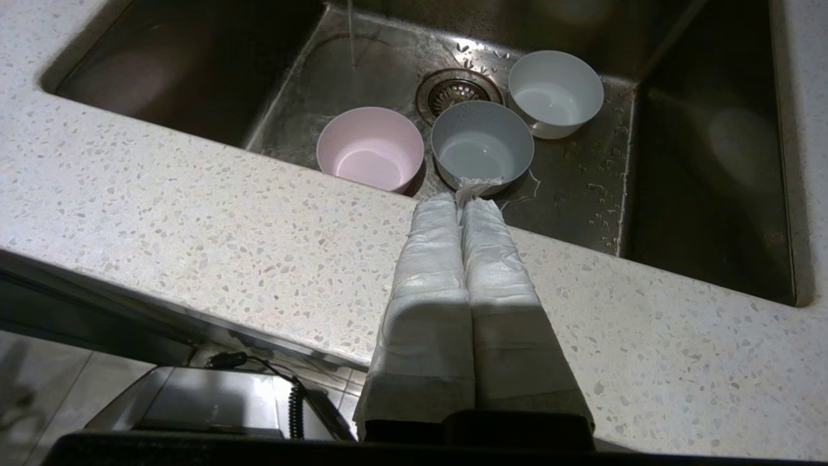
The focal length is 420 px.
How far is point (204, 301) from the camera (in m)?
0.224
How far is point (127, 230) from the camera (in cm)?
23.9
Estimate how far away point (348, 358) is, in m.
0.217
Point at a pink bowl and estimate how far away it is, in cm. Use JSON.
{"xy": [369, 144], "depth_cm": 51.8}
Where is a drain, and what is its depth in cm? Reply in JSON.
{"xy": [453, 86], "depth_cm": 57.1}
